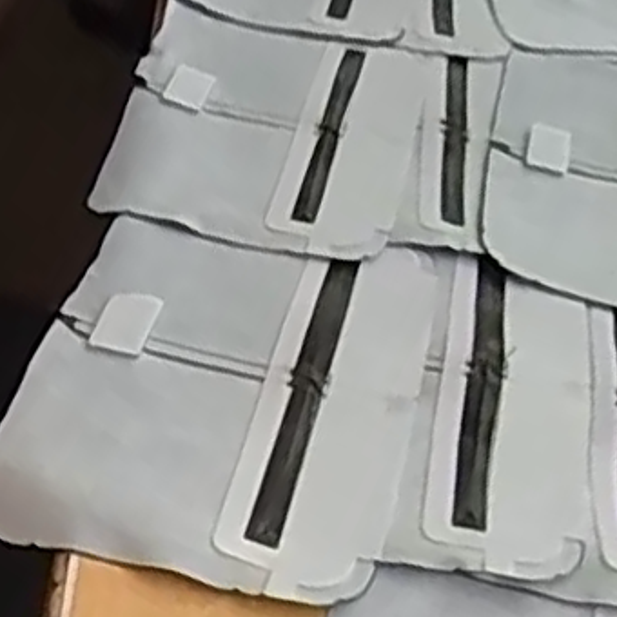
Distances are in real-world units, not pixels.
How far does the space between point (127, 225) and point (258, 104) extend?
0.358 feet

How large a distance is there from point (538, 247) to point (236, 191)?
0.409 feet

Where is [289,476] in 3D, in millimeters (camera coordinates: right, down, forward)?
(-6, 55, 363)

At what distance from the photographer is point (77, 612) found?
0.31 m

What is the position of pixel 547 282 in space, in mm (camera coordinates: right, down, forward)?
(93, -9, 453)

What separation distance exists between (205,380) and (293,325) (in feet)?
0.14

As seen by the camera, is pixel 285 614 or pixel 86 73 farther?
pixel 86 73

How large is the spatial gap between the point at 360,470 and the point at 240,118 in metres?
0.21

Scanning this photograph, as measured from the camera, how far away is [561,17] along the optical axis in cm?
62.1

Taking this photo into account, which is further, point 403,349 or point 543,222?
point 543,222

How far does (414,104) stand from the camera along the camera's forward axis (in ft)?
1.80

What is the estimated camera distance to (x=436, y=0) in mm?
627

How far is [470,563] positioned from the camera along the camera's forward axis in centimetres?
34.0

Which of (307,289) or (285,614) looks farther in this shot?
(307,289)

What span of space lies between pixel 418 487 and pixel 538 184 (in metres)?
0.19

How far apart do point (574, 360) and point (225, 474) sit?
0.480ft

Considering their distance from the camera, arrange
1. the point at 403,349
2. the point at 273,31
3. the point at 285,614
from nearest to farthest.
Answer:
the point at 285,614, the point at 403,349, the point at 273,31

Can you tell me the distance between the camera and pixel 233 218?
45.5 centimetres

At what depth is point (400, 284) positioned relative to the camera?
44.1 centimetres

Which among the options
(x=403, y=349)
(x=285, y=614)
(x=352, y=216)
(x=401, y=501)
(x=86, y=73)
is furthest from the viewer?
(x=86, y=73)

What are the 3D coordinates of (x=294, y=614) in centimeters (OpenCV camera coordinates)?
(-0.4, 9.0, 32.3)

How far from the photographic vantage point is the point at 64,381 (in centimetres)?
37.8

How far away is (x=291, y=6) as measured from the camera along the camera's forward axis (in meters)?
0.60
